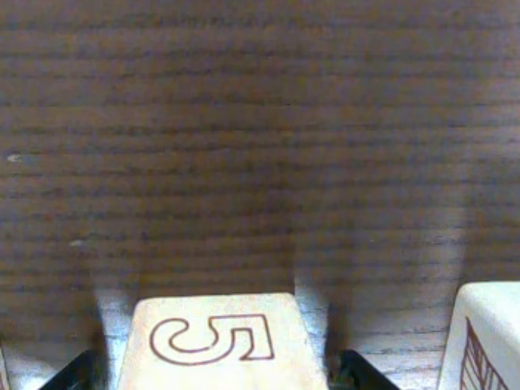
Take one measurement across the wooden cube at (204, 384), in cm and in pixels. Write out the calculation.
True size ≈ 2.9 cm
Endpoints: (119, 384), (325, 384)
Size in the image = 325 − 119 = 206 px
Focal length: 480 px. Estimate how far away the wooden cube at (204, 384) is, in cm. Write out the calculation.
Depth = focal length × true size ÷ size in the image = 480 × 2.9 ÷ 206 = 6.8 cm
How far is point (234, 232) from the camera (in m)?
0.085
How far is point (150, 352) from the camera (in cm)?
7.5
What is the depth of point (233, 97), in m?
0.077
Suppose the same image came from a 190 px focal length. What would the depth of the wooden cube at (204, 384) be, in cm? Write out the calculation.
Depth = focal length × true size ÷ size in the image = 190 × 2.9 ÷ 206 = 2.7 cm
